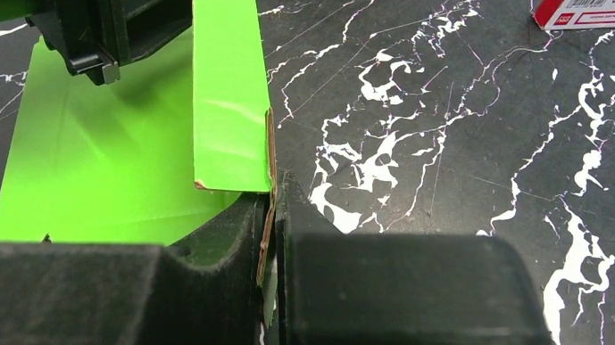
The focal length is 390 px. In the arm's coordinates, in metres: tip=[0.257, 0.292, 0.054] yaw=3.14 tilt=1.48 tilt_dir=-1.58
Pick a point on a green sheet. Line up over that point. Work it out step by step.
Green sheet: pixel (232, 104)
Where the gripper would land: (272, 180)
Offset right in the image: about -0.011 m
Offset up in the image: about 0.006 m
Image right, in the arm's axes = (cos(yaw), sin(yaw)) = (cos(3.14), sin(3.14)) = (-1.000, 0.002)
Image up, in the arm's axes = (-sin(yaw), cos(yaw)) = (-0.002, -1.000)
Move = offset right * image right + offset up * image up = -0.011 * (-1.000, 0.002) + 0.006 * (-0.002, -1.000) = (0.011, -0.006) m
New position = tip + move = (0.257, 0.292) + (0.011, -0.006) = (0.268, 0.286) m
Length of the move = sqrt(0.011^2 + (-0.006)^2) = 0.013 m
Lined up to begin with (within 0.02 m)? 0.013 < 0.02, so yes
